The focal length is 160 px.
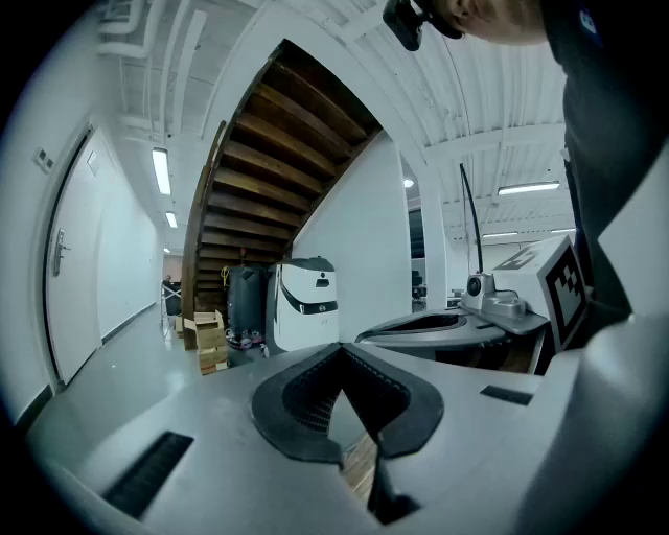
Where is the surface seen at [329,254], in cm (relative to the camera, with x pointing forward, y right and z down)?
(182.1, -10.1, -15.4)

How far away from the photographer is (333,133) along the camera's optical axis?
51.23 inches

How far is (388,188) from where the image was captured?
138.6cm

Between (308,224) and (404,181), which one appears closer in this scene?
(404,181)

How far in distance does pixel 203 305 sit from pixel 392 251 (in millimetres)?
3007

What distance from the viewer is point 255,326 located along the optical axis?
178.6 centimetres

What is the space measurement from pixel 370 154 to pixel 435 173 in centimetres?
99.1

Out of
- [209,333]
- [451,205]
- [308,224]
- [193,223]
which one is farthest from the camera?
[451,205]

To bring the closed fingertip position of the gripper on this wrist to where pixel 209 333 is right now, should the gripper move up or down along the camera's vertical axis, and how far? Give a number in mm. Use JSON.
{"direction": "down", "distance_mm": 552}

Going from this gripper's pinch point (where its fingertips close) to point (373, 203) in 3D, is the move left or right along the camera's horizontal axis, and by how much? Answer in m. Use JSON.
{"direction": "right", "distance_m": 0.343}

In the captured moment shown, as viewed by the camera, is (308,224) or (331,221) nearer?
(331,221)

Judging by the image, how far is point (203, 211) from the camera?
1.259 meters

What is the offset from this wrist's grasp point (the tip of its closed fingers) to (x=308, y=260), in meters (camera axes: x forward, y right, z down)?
(1.277, -0.272, -0.115)

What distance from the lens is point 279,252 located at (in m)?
2.343

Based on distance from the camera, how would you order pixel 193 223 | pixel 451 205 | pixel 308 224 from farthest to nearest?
pixel 451 205 → pixel 308 224 → pixel 193 223

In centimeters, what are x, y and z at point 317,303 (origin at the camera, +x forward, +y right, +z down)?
(135.1, -18.6, 31.6)

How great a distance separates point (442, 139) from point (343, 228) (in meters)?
1.689

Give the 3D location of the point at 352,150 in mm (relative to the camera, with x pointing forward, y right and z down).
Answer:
(1551, 163, -1333)

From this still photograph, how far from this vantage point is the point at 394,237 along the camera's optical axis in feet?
4.386

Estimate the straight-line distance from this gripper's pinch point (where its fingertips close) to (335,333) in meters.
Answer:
1.492

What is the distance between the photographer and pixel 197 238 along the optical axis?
4.685 ft

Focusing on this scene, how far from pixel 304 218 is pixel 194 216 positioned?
133.5cm

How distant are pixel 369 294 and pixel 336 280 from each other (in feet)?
1.415

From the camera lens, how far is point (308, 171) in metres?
1.600

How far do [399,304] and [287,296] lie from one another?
955mm

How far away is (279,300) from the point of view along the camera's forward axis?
133.8 centimetres

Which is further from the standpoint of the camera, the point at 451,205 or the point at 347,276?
the point at 451,205
